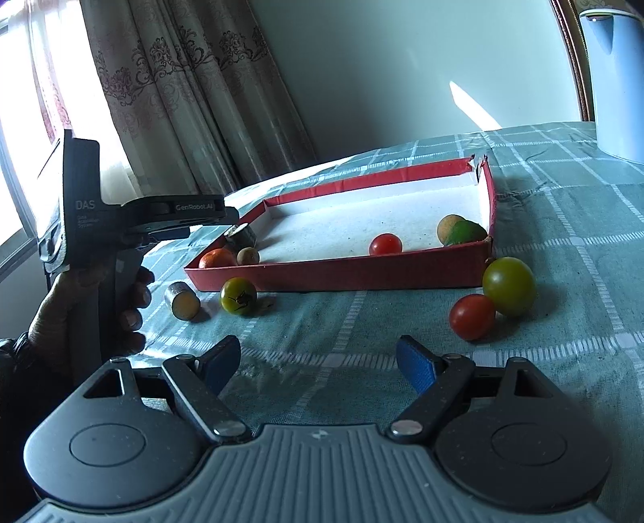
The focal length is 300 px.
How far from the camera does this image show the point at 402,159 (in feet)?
1.614

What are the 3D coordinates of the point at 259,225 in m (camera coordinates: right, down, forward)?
(-0.088, -0.063, 0.440)

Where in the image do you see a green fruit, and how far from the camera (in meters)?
(467, 232), 0.188 meters

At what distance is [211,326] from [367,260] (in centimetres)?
15.9

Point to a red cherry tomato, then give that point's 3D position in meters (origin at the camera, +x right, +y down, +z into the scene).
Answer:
(385, 244), at (0.054, -0.019, 0.239)

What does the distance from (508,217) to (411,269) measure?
0.128 meters

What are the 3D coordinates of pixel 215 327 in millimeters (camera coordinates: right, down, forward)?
(-95, 55, 264)

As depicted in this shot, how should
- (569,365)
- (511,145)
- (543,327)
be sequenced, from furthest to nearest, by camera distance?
(511,145) > (543,327) > (569,365)

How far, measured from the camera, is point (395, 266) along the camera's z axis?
202mm

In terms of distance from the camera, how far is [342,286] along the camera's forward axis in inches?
9.30

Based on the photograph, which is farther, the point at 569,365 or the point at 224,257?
the point at 224,257

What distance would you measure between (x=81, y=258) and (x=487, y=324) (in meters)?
0.245

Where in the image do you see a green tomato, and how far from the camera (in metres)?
(509, 286), 0.141 metres

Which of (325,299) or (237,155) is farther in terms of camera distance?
(237,155)

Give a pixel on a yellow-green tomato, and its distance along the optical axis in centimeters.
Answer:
(238, 296), 25.2 centimeters

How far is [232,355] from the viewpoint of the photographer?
0.117 m

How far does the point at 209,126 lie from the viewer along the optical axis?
40.20 inches

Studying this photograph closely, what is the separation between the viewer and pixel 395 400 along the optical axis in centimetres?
14.0

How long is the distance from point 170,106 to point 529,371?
46.12 inches

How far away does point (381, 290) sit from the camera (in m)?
0.222

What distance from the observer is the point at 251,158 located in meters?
1.138
